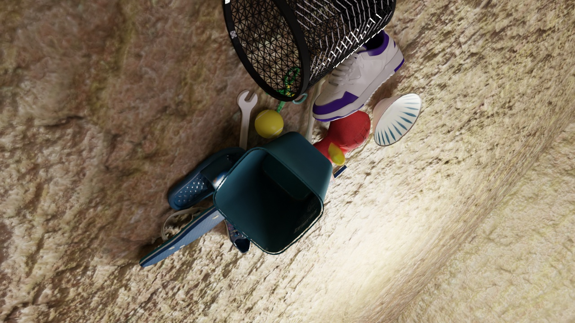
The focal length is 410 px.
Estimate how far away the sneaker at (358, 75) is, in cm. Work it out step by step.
Edge pixels: (316, 119), (394, 41)
Actual size across the view ≈ 23.6 cm
Apparent size = √((394 - 316)² + (119 - 41)²) = 110 px
Distance from the camera = focal length · actual size / apparent size = 410 · 23.6 / 110 = 88.0 cm
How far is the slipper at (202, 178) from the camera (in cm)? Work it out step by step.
Edge pixels: (171, 208), (242, 148)
Actual size across the view ≈ 21.3 cm
Apparent size = √((242 - 171)² + (208 - 148)²) = 93 px
Distance from the camera = focal length · actual size / apparent size = 410 · 21.3 / 93 = 93.9 cm
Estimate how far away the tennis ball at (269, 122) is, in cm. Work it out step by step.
Edge pixels: (254, 124), (283, 124)
Actual size across the view ≈ 6.7 cm
Apparent size = 283 - 254 = 29 px
Distance from the camera = focal length · actual size / apparent size = 410 · 6.7 / 29 = 94.7 cm
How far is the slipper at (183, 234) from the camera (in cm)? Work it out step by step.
Edge pixels: (142, 266), (218, 210)
Actual size across the view ≈ 22.6 cm
Apparent size = √((218 - 142)² + (266 - 210)²) = 94 px
Distance from the camera = focal length · actual size / apparent size = 410 · 22.6 / 94 = 98.6 cm
